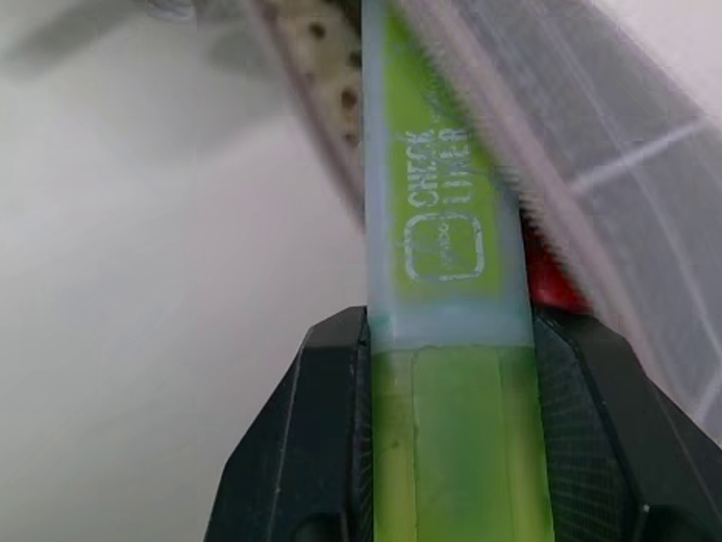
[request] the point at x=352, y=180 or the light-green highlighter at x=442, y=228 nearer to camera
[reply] The light-green highlighter at x=442, y=228
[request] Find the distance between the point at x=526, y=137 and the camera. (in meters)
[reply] Approximately 0.09 m
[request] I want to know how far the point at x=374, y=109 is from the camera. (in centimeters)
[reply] Approximately 10 cm
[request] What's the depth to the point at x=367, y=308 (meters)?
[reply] Approximately 0.09 m
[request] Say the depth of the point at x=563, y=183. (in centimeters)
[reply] Approximately 9 cm
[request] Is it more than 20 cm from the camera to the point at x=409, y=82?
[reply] No
